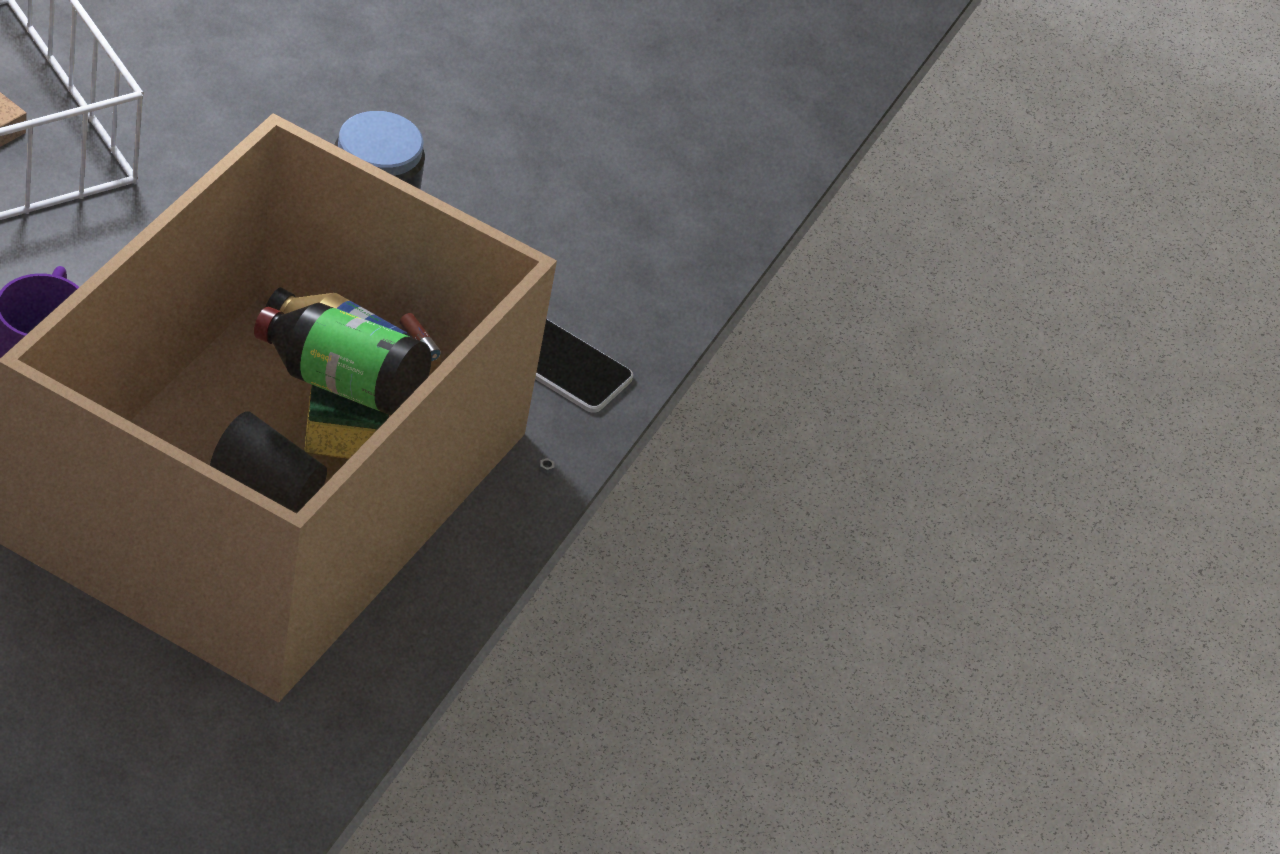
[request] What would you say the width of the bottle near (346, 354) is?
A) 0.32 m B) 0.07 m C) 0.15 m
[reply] B)
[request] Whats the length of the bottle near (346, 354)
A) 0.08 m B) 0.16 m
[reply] B)
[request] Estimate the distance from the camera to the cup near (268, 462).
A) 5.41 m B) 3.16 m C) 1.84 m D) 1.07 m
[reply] B)
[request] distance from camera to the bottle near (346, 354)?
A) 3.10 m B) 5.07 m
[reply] A)
